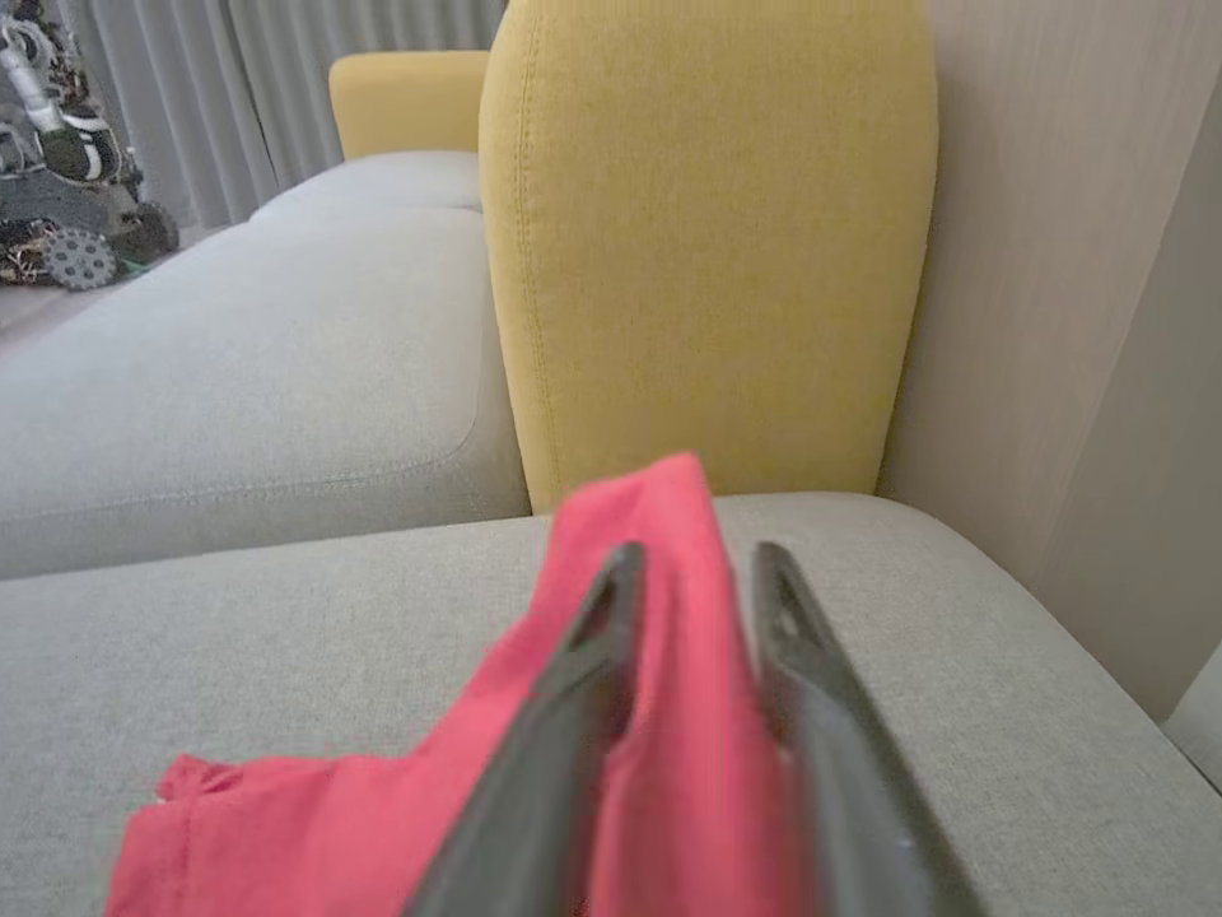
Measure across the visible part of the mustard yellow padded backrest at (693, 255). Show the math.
Physical size ≈ 29.9 cm
Edges: (490, 255), (923, 255)
Apparent size = 923 − 490 = 433 px
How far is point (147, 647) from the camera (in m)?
0.28
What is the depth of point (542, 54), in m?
0.35
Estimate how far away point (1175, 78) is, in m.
0.27
